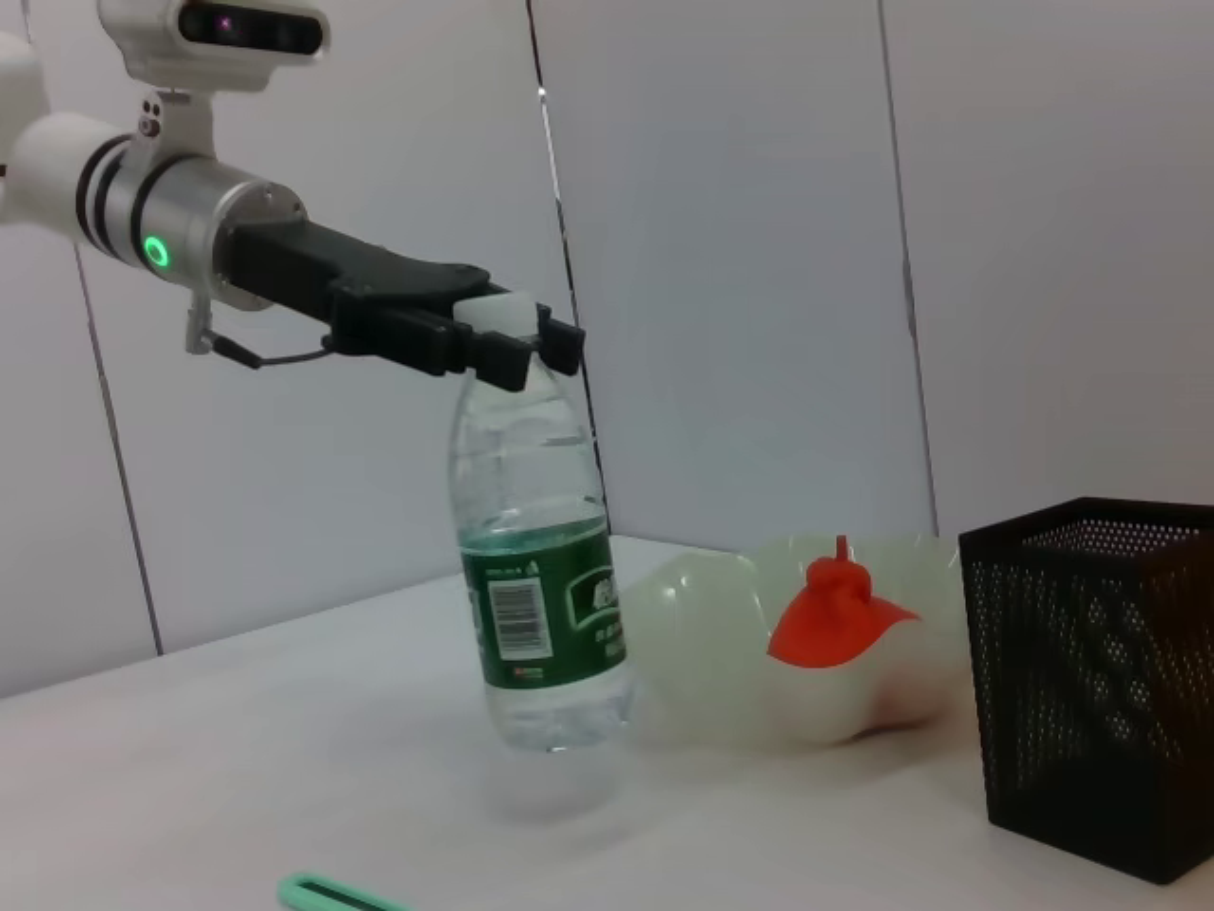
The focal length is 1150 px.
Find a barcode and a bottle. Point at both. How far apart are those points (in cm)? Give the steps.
Barcode: at (516, 602), depth ≈ 43.5 cm
Bottle: at (528, 511), depth ≈ 43.4 cm
Gap in the image plane ≈ 3.5 cm
Depth gap = 43.5 - 43.4 = 0.1 cm
Distance = √(gap in the image plane² + depth gap²) = √(3.5² + 0.1²) = 3.5 cm
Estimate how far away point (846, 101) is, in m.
0.74
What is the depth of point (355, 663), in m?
0.77
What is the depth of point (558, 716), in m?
0.44
